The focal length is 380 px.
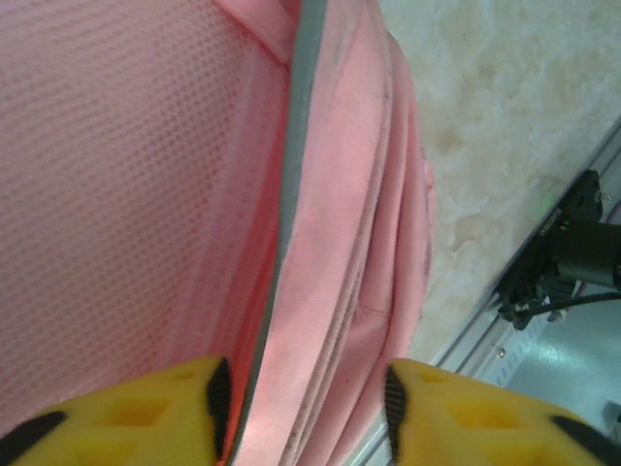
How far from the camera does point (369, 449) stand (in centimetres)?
30.0

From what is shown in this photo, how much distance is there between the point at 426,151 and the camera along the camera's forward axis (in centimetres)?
28.1

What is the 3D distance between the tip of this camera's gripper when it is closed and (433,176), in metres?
0.232

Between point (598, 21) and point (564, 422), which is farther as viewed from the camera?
point (598, 21)

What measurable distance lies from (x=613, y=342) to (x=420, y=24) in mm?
595

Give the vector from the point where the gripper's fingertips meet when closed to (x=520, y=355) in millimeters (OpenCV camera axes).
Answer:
(238, 98, 324)

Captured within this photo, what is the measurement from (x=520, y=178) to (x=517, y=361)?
20.4 cm

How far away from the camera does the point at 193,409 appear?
0.066 meters

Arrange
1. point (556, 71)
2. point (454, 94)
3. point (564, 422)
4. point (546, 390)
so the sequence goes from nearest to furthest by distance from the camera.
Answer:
point (564, 422) < point (454, 94) < point (556, 71) < point (546, 390)

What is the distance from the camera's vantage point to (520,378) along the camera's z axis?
42.9 centimetres

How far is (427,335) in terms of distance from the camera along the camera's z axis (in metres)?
0.319

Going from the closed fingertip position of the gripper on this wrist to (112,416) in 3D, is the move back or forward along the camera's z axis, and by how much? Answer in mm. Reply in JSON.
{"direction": "back", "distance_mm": 28}

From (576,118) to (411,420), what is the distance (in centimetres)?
45.5

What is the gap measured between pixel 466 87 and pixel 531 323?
0.276 m

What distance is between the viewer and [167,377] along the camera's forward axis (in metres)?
0.078

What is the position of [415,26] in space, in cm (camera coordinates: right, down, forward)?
(7.5, -14.1, 25.4)

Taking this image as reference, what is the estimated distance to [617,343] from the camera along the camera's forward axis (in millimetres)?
591

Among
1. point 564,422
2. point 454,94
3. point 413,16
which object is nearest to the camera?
point 564,422

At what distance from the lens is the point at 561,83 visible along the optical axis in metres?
0.370

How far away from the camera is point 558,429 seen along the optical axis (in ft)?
0.198

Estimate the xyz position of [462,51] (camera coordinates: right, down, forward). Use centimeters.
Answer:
(11.9, -13.8, 28.4)

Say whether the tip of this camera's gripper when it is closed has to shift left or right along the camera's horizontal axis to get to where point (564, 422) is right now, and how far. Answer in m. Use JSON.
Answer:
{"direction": "right", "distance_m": 0.042}

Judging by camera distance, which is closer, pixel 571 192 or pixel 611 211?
pixel 571 192

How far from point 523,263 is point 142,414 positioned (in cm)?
39.0

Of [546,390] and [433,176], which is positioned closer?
[433,176]

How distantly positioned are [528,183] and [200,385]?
0.385m

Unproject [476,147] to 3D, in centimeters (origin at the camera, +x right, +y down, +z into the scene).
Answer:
(14.2, -7.3, 31.2)
